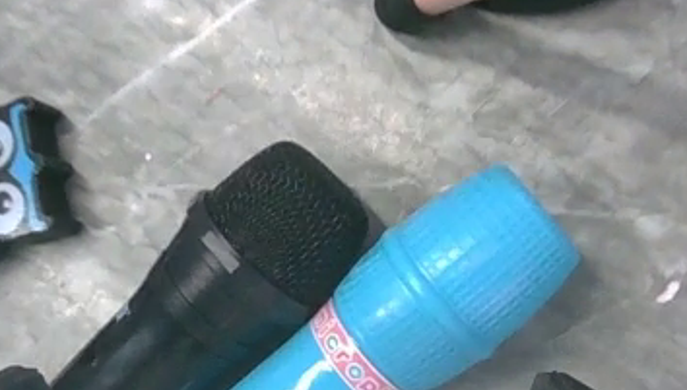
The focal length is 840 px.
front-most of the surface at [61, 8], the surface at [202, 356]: the surface at [202, 356]
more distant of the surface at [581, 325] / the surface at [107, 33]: the surface at [107, 33]
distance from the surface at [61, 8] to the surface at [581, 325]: 213 millimeters
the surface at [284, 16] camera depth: 289 millimeters
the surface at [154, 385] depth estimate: 245 millimeters
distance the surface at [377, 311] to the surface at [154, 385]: 73 millimeters
